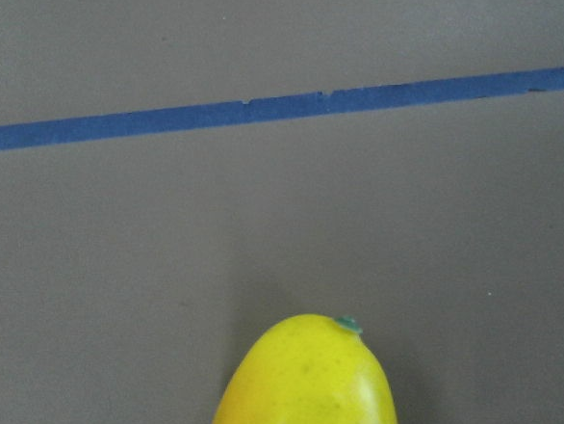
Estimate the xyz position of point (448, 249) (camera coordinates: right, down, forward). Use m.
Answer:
(0.066, 0.015, 0.175)

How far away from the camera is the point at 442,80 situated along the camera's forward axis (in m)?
0.183

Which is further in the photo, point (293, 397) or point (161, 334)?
point (161, 334)

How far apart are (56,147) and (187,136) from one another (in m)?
0.051

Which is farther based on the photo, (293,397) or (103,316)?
(103,316)

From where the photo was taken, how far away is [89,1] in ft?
0.597

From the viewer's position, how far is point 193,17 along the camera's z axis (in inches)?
7.18

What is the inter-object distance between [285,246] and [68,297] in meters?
0.084

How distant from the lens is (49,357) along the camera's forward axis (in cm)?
16.7

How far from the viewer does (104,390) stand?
167mm

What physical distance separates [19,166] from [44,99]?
0.028 m

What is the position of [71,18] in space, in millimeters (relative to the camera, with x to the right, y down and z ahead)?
(-85, -78, 181)

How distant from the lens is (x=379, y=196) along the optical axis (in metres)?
0.177

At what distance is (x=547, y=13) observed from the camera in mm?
188

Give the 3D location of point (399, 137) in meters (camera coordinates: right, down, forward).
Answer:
(0.048, -0.030, 0.180)

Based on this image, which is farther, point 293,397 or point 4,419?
point 4,419

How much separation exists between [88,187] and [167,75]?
54 mm

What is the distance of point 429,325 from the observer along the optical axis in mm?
171

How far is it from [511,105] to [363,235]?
0.271 feet

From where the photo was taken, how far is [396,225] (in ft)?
0.576
